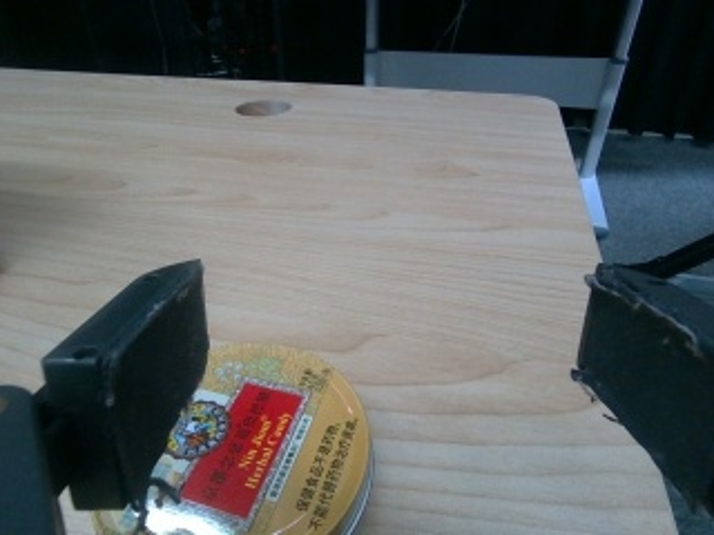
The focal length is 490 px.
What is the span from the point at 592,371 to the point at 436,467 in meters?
0.068

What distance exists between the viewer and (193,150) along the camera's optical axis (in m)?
0.342

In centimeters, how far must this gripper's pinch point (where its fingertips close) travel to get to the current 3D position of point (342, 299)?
9.5

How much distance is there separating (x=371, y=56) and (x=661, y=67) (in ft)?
3.395

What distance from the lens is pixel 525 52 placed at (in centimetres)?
168.8

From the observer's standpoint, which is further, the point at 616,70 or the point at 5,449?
the point at 616,70

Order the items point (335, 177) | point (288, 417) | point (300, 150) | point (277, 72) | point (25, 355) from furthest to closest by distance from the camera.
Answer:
point (277, 72) → point (300, 150) → point (335, 177) → point (25, 355) → point (288, 417)

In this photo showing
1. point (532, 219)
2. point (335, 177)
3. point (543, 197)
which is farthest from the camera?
point (335, 177)

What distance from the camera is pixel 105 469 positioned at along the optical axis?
0.064 metres

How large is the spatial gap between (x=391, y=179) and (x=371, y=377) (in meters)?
0.162

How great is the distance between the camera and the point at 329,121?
391 millimetres

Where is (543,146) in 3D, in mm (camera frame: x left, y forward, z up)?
(-132, 346, 86)

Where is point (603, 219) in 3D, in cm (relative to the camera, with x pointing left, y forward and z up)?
(-66.7, 132.6, 13.0)

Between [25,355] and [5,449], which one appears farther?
[25,355]

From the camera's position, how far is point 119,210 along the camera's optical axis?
0.271 metres

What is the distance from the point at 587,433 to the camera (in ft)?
0.503

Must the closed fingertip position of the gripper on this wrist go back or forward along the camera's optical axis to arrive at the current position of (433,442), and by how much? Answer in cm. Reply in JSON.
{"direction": "forward", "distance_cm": 3.8}

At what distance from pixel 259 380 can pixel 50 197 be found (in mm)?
226

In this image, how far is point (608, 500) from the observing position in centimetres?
13.6

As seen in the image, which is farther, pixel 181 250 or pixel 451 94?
pixel 451 94

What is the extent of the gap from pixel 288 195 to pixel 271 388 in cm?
16.8

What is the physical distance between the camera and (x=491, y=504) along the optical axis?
0.440 feet

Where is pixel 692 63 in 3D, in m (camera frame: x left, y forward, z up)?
(-1.148, 1.675, 0.699)

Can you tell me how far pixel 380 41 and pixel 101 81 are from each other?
4.361 feet

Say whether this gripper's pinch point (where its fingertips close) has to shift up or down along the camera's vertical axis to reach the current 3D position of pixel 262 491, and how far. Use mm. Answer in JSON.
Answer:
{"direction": "down", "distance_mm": 46}

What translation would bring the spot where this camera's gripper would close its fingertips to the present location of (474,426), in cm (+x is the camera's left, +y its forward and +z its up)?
(-3.1, 4.3, -4.4)

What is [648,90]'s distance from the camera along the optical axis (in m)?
1.750
